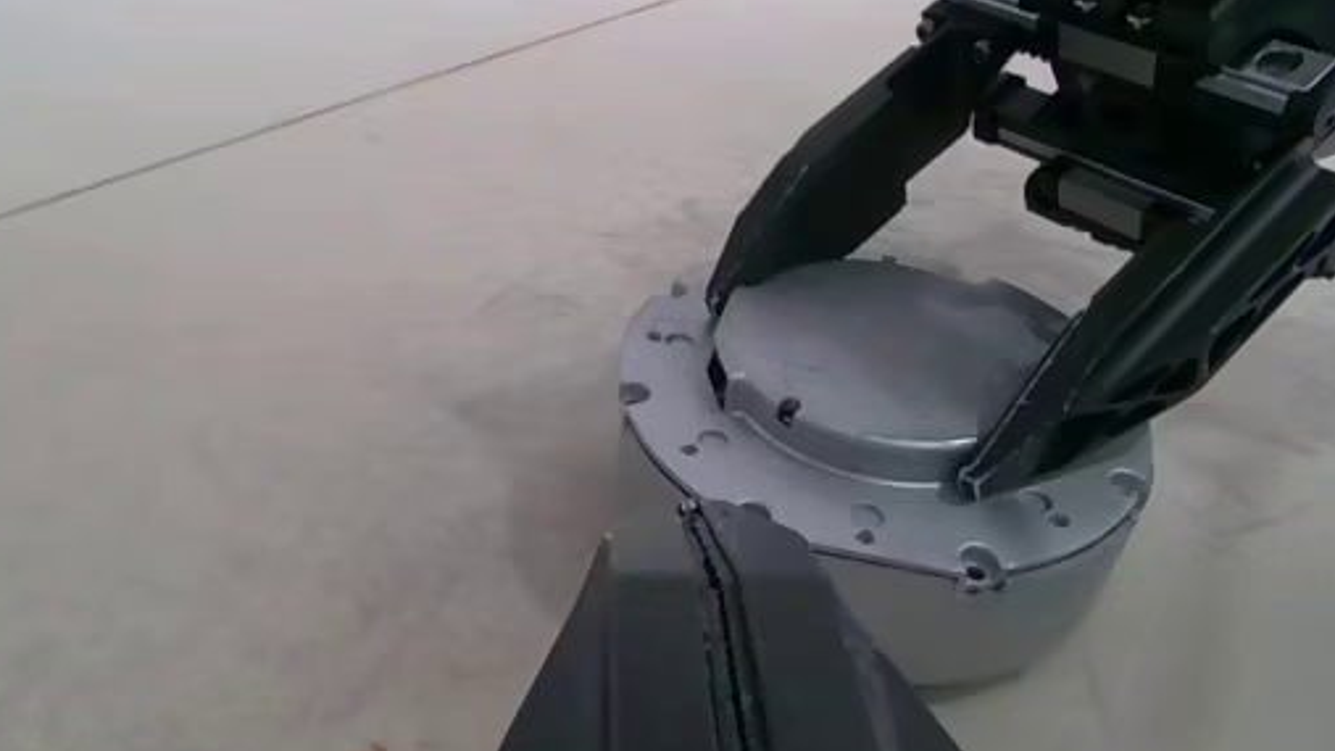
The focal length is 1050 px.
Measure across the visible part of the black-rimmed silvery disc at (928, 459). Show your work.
True size ~ 9.4 cm
Edge pixels: (667, 296), (1107, 571)
Size in pixels = sqrt((1107 - 667)**2 + (571 - 296)**2) = 519 px
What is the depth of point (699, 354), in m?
0.190
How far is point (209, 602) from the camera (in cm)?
17.9
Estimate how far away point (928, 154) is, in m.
0.208
